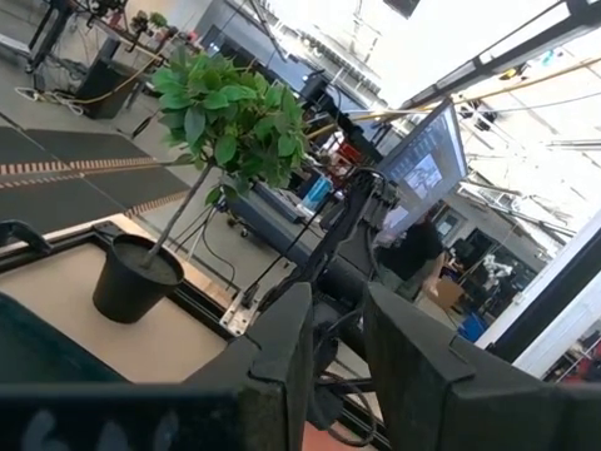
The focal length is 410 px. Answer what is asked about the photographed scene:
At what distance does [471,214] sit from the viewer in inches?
215.87

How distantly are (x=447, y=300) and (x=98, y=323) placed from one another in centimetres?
550.9

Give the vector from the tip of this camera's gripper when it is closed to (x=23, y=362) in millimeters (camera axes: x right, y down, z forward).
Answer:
(-333, 139, 356)

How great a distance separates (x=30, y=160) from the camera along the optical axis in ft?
9.823

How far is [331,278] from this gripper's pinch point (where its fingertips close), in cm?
43.9

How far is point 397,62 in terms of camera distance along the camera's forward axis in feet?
16.668

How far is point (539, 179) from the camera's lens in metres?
4.986

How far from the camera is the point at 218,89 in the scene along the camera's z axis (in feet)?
1.744

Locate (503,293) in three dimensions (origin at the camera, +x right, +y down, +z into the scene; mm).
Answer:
(2679, 900, 5289)

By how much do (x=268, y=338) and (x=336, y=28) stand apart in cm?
580.2

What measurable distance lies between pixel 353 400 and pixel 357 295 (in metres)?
0.402

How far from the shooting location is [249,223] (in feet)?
4.229

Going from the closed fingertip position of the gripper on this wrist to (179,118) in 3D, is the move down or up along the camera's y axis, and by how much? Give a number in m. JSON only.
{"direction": "up", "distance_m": 0.162}

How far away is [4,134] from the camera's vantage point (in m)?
3.104

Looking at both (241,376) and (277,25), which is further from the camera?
(277,25)

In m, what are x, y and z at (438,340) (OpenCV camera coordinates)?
(0.026, 0.021, 0.074)

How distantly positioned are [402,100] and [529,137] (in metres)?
1.587

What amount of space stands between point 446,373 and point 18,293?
643 mm

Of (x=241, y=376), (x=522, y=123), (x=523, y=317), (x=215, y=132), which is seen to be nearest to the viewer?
(x=241, y=376)

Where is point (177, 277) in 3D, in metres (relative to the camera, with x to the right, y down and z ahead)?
(-0.202, 0.086, 0.665)

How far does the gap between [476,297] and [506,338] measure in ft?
16.933

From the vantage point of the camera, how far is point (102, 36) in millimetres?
4942

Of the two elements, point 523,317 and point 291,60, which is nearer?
point 523,317

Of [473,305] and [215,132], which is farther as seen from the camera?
[473,305]

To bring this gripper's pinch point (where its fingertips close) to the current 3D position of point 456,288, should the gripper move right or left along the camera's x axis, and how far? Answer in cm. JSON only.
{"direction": "right", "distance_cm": 211.3}

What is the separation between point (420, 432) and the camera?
6.7 cm

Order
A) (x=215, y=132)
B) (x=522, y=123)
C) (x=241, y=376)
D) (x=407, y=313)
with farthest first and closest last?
(x=522, y=123) > (x=215, y=132) > (x=407, y=313) > (x=241, y=376)
